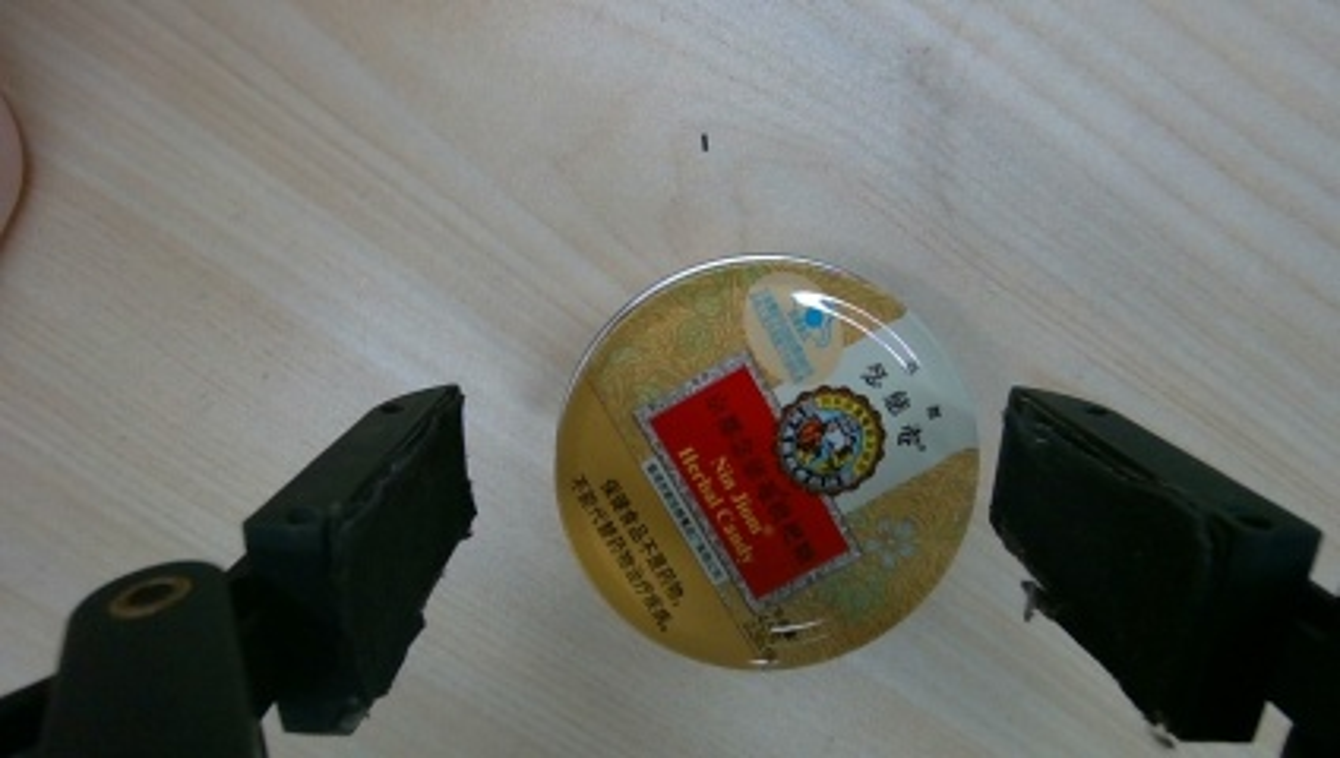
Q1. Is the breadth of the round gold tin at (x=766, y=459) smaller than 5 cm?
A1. no

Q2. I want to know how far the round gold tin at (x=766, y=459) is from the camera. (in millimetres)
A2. Its depth is about 111 mm.

